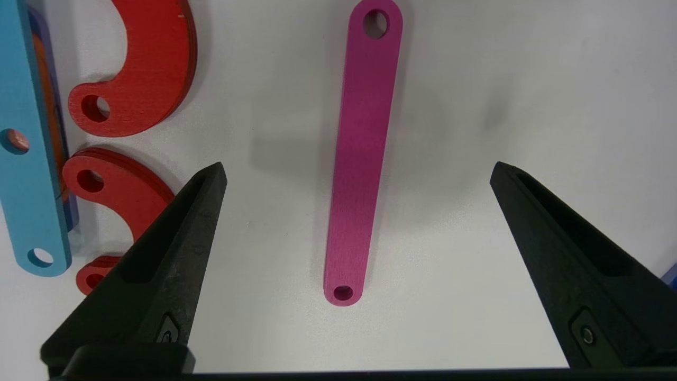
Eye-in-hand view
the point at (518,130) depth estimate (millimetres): 135
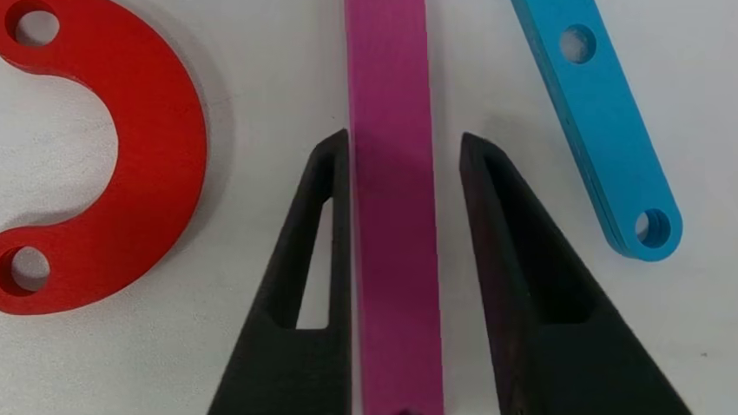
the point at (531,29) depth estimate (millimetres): 139
